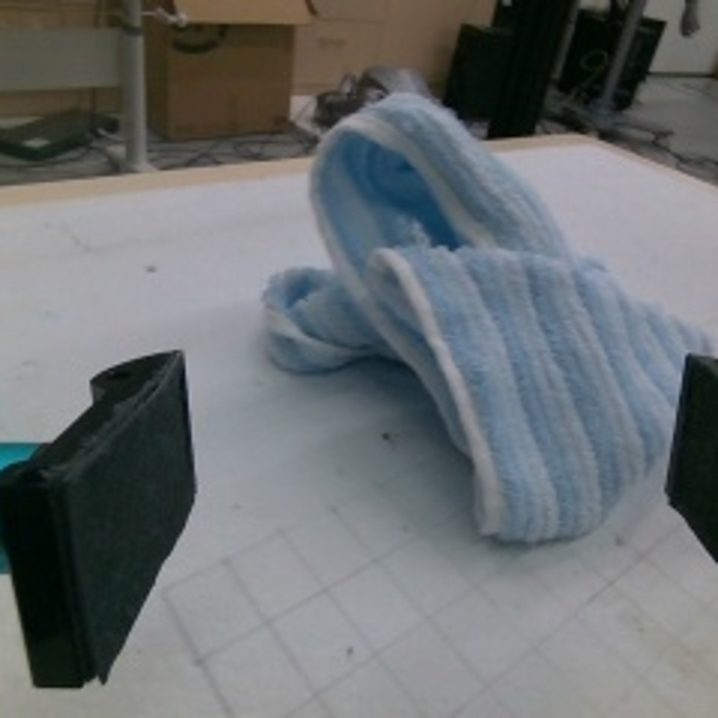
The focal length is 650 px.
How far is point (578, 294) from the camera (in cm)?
22.7
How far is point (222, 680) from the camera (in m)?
0.162
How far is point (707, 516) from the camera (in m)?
0.093
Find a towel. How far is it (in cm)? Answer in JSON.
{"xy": [459, 291], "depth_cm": 21.3}
